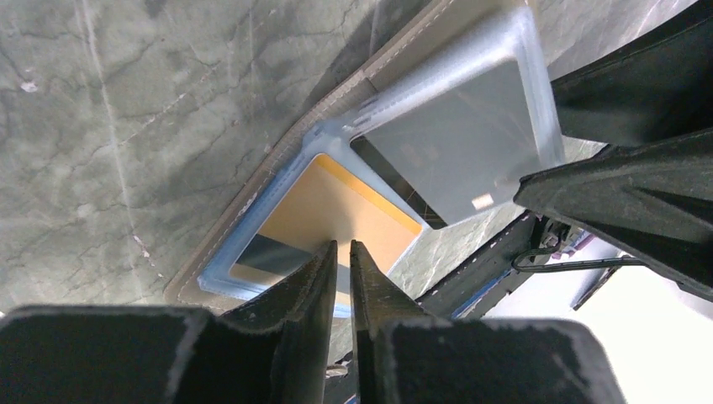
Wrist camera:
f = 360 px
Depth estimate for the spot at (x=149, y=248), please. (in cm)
11.0 centimeters

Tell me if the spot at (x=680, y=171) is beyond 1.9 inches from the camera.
yes

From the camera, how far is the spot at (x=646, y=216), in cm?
13.4 centimeters

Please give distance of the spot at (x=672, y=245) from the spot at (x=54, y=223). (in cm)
20.3 centimeters

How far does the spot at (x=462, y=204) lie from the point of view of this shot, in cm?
15.9 centimeters

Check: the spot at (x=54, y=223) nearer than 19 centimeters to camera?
yes

